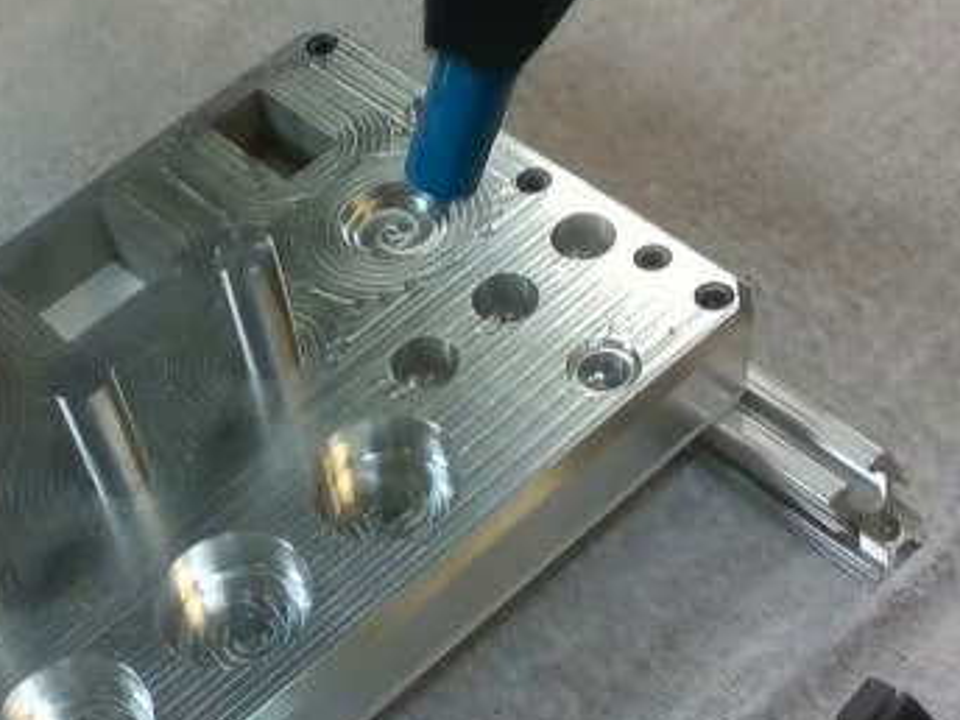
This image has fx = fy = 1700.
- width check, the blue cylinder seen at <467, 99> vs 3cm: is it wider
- No.
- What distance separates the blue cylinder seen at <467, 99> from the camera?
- 33.3cm, roughly.
